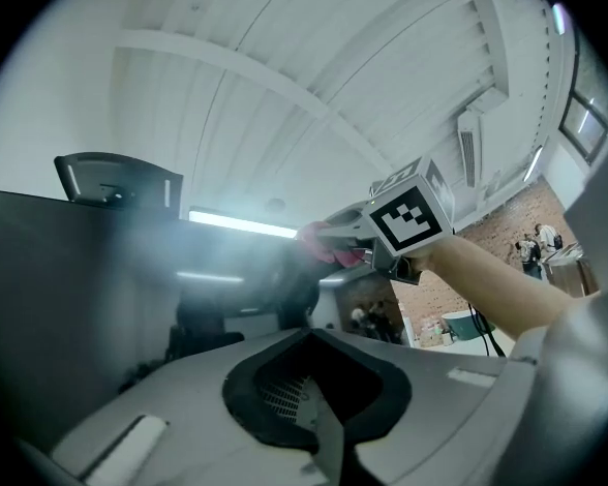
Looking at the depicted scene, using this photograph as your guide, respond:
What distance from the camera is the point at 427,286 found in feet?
10.68

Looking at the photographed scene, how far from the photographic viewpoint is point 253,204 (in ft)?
5.68

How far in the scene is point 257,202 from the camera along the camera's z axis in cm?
171.5

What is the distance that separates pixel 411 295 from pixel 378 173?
3500mm

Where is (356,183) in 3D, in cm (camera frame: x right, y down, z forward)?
(61.3, -70.0, 172.0)

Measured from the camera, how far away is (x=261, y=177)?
1.42 meters

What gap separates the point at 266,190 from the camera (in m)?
1.59

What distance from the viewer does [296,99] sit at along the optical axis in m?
0.82

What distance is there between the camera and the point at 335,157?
1.36 m

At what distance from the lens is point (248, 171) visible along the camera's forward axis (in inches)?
52.25

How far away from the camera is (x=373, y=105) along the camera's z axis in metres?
0.93

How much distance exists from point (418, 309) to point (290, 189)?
4.14m

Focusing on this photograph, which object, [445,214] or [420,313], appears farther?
[420,313]

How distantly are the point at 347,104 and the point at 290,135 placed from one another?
19.99 inches

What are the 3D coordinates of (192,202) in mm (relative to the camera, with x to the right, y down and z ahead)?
(-1213, -450, 1467)

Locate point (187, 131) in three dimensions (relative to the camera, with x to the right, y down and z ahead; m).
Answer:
(-0.863, -0.833, 0.854)

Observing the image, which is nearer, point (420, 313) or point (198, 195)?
point (198, 195)

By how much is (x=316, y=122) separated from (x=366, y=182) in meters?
0.97

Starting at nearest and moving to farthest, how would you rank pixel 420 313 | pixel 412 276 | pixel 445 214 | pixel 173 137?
1. pixel 445 214
2. pixel 412 276
3. pixel 173 137
4. pixel 420 313

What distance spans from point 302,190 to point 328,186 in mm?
297

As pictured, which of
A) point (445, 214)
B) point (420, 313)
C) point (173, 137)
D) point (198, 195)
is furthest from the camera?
point (420, 313)

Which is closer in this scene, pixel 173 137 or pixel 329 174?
pixel 173 137

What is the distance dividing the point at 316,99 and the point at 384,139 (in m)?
0.76
